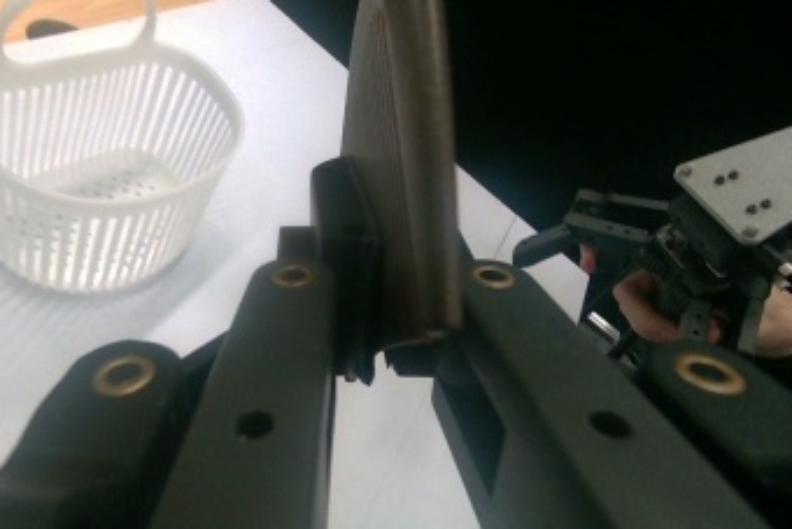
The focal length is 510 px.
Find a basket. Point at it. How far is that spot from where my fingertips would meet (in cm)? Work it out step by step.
Where the fingertips would meet: at (353, 227), depth ~ 10.8 cm
Basket: at (103, 131), depth ~ 31.0 cm
Forward = object depth - fingertip depth = 31.0 - 10.8 = 20.2 cm
Right of the fingertips ~ -14.5 cm
Down from the fingertips ~ -6.8 cm
Distance = sqrt(forward**2 + right**2 + down**2) = sqrt(20.2**2 + (-14.5)**2 + (-6.8)**2) = 25.8 cm
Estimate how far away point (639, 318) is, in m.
0.30
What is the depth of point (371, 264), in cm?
8.9
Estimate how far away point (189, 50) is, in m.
0.46
